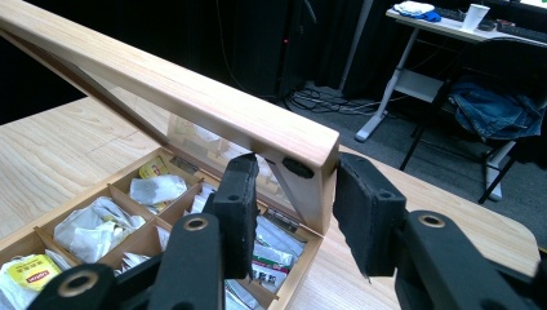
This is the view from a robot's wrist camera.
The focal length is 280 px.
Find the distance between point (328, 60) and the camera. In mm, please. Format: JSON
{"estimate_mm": 2297}
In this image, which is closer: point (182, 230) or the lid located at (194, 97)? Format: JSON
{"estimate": "point (182, 230)"}
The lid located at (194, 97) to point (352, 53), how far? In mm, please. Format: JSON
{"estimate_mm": 2345}
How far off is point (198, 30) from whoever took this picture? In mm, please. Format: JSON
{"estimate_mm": 1496}
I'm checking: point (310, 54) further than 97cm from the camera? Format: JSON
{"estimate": true}
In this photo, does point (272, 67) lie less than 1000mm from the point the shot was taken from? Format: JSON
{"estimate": false}
